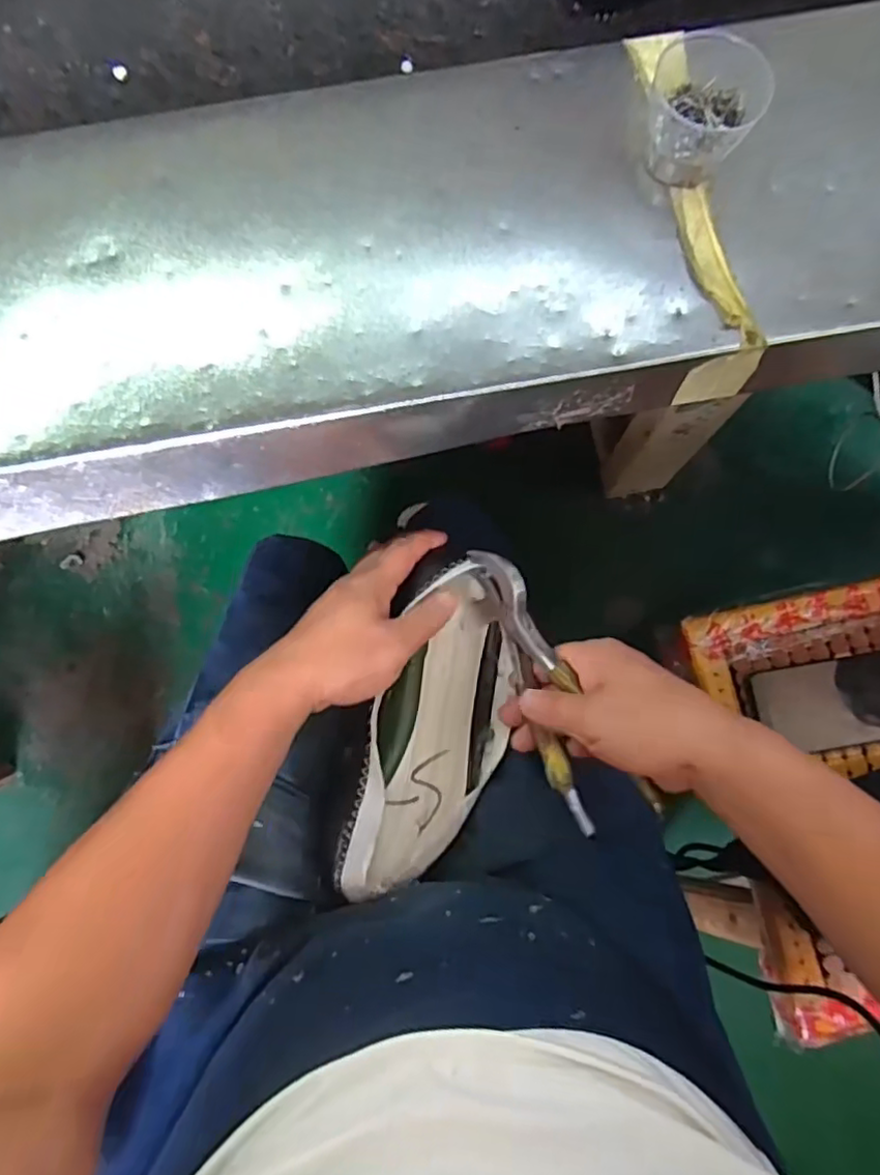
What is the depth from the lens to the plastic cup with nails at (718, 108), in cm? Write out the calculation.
Edge pixels: (698, 32), (698, 185)
Physical span across the view ≈ 8.9 cm
Span in the image = 185 - 32 = 153 px
Focal length ≈ 650 px
Depth = focal length × physical span / span in the image = 650 × 8.9 / 153 = 37.8 cm
